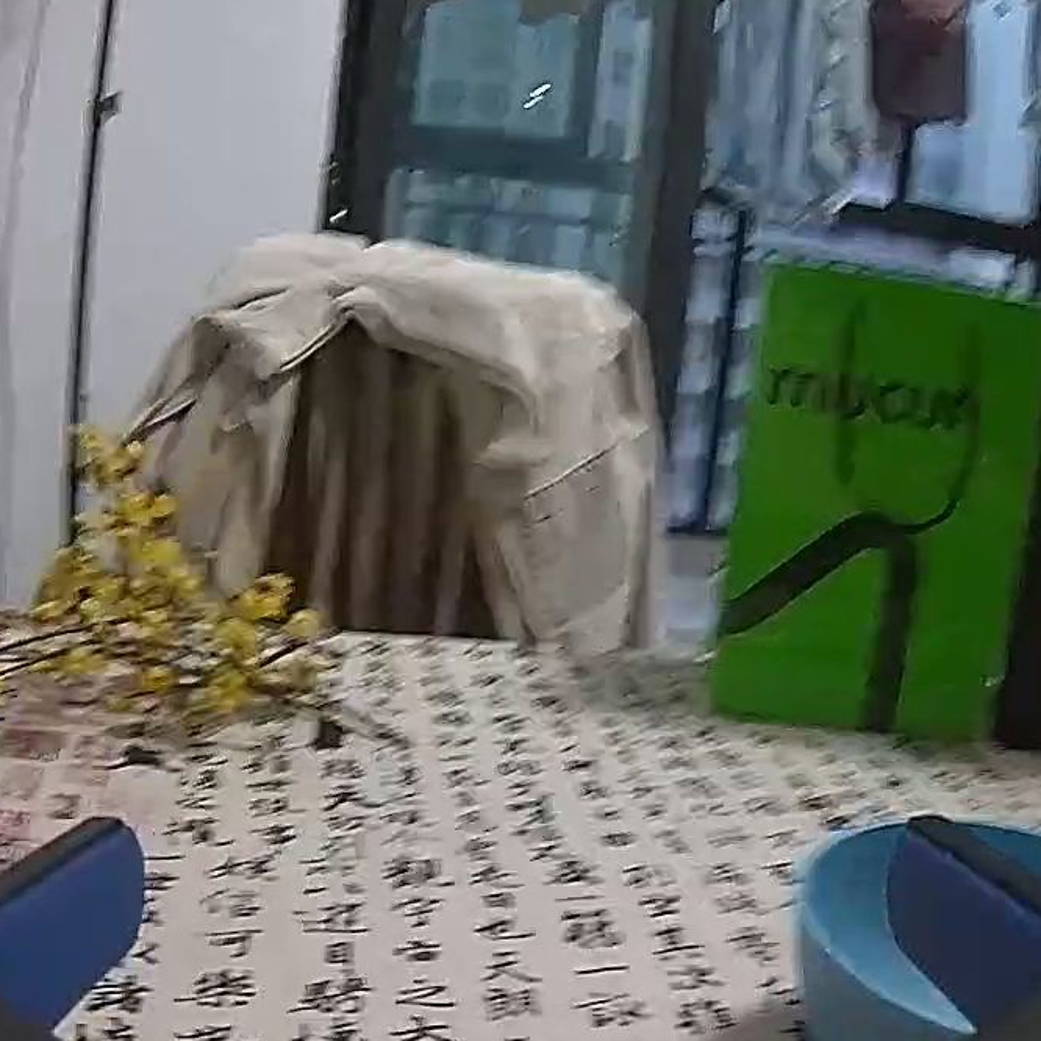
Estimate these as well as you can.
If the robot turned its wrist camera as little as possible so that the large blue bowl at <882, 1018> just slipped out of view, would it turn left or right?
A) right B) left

B) left

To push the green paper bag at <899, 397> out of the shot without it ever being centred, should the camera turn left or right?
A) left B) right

A) left

